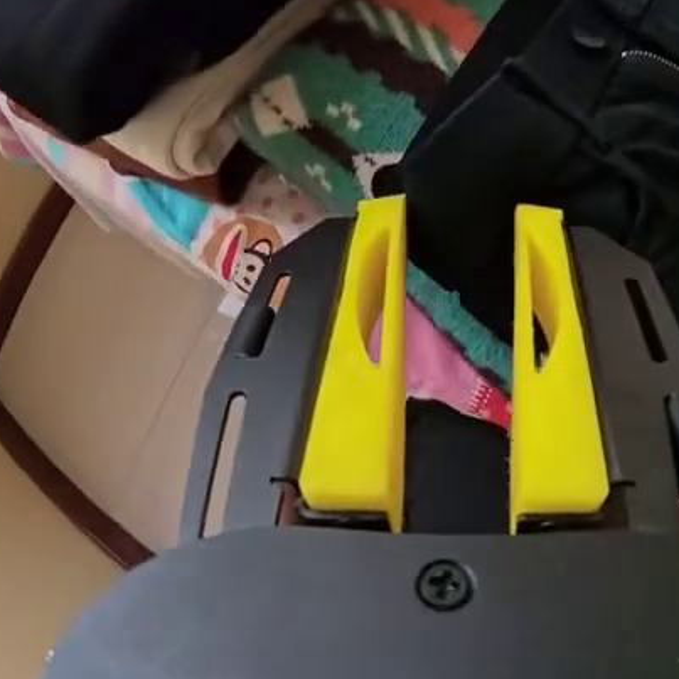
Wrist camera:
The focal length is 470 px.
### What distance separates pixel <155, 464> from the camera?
About 119.5cm.

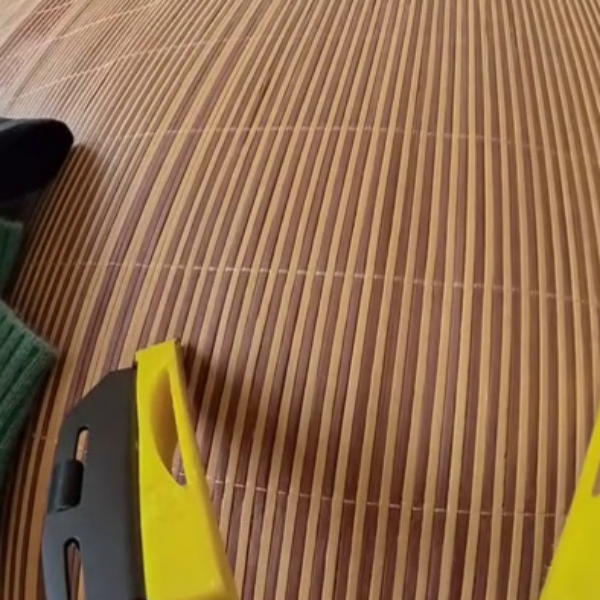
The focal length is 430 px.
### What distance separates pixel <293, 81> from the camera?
About 26.7cm.

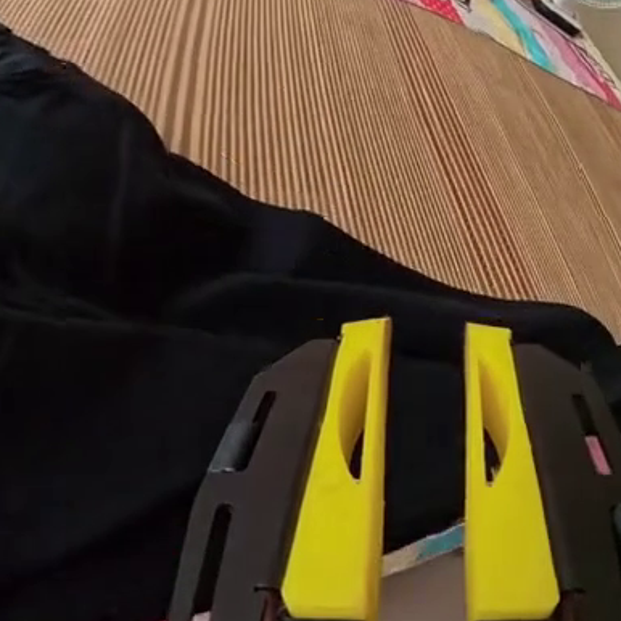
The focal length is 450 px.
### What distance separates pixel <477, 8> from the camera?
About 98.3cm.

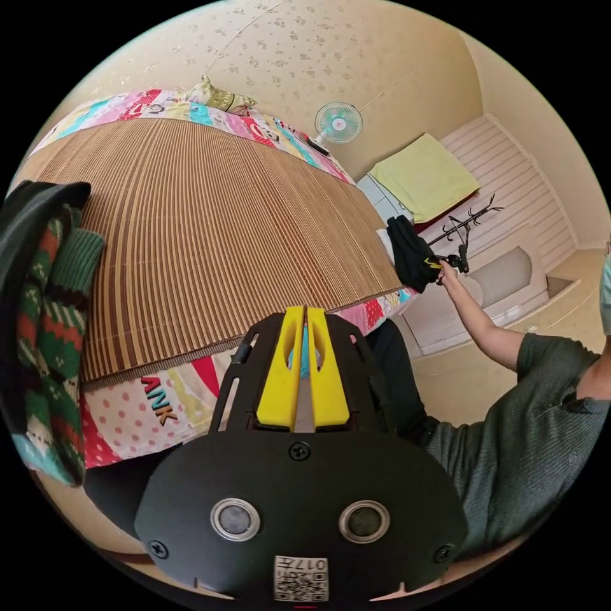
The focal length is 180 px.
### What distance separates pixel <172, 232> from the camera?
About 23.0cm.

